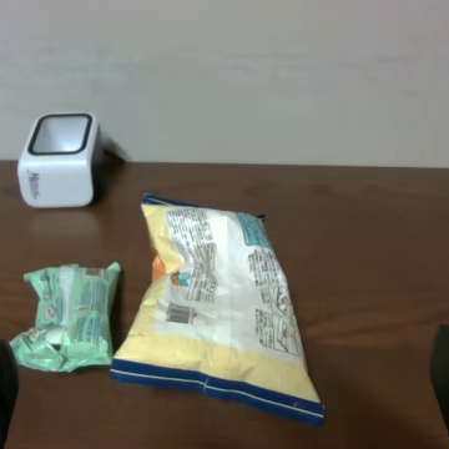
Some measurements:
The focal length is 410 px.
Query: Is the green pack to your left, gripper-wise?
Result: Yes
Query: How far are the tips of the gripper jaws from the bag at (213, 341), in centimeters?
Result: 15.5 centimeters
Query: How far forward must the end effector still travel before its fingertips draw even with the green pack, in centimeters?
Result: 14.4 centimeters
